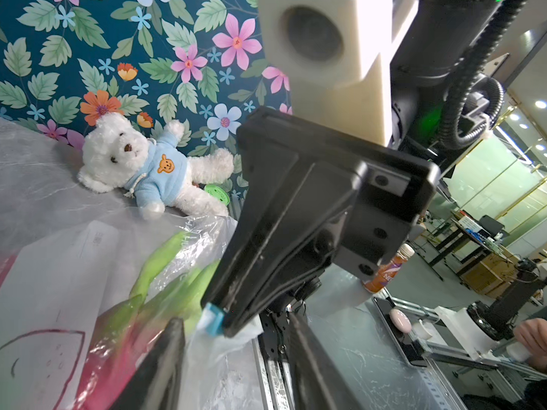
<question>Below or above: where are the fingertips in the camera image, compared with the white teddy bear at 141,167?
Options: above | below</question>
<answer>below</answer>
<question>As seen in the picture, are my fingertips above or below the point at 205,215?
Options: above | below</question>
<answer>below</answer>
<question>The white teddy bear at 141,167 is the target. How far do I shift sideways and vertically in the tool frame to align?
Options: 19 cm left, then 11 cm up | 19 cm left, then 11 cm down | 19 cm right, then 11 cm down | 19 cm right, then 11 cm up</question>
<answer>19 cm left, then 11 cm down</answer>
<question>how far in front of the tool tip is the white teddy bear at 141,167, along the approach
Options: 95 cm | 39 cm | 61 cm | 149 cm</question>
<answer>39 cm</answer>
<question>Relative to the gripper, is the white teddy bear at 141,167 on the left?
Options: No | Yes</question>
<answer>Yes</answer>
